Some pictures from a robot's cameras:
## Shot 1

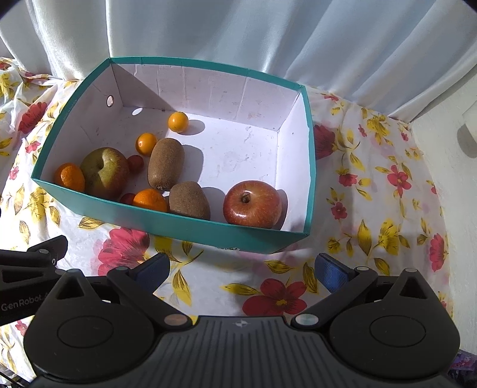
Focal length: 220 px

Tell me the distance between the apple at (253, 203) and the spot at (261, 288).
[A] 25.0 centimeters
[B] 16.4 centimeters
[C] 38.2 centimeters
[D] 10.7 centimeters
[D] 10.7 centimeters

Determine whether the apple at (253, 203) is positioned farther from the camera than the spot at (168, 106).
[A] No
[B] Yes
[A] No

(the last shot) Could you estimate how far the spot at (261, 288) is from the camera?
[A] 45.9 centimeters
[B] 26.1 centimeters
[B] 26.1 centimeters

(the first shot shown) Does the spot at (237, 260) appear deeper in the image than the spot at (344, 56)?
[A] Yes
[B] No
[B] No

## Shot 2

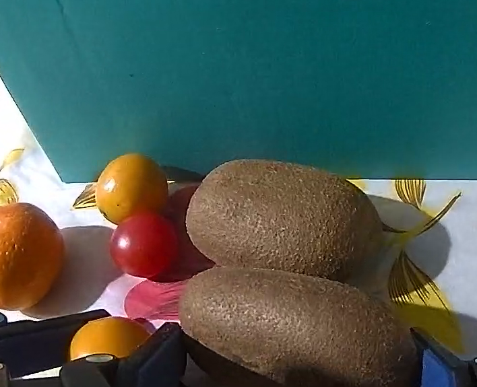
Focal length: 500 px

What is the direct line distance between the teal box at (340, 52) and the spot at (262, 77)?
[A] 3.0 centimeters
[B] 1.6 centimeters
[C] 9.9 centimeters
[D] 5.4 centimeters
[A] 3.0 centimeters

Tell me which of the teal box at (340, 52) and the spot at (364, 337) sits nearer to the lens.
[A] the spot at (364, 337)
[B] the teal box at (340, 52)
[A] the spot at (364, 337)

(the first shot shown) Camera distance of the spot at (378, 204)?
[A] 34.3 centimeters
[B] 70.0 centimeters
[A] 34.3 centimeters

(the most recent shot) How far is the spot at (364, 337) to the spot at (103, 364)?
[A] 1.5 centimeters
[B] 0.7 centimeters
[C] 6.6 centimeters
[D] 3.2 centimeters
[C] 6.6 centimeters

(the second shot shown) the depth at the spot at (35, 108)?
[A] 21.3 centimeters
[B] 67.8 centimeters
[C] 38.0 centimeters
[A] 21.3 centimeters

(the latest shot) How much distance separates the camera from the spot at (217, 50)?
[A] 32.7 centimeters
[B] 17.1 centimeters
[B] 17.1 centimeters

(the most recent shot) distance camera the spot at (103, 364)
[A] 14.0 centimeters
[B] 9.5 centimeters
[B] 9.5 centimeters

